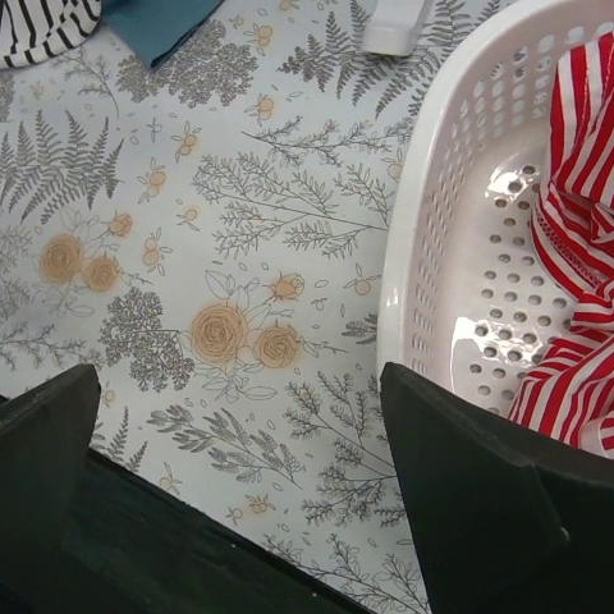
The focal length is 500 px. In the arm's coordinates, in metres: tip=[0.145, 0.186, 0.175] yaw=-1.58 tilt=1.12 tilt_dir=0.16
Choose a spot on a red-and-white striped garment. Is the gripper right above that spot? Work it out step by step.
Red-and-white striped garment: at (601, 192)
Spot straight below the gripper: (336, 399)
Offset right in the image: about 0.132 m
Offset up in the image: about 0.086 m
Image right, in the arm's axes = (cos(yaw), sin(yaw)) = (cos(-1.58), sin(-1.58)) = (-0.009, -1.000)
Image up, in the arm's axes = (-sin(yaw), cos(yaw)) = (1.000, -0.009)
Move = offset right * image right + offset up * image up = 0.132 * (-0.009, -1.000) + 0.086 * (1.000, -0.009) = (0.085, -0.133) m
Target = tip + move = (0.145, 0.186) + (0.085, -0.133) = (0.230, 0.053) m
Distance to move = sqrt(0.085^2 + (-0.133)^2) = 0.158 m
Lined up (within 0.02 m)? 0.158 >= 0.02, so no
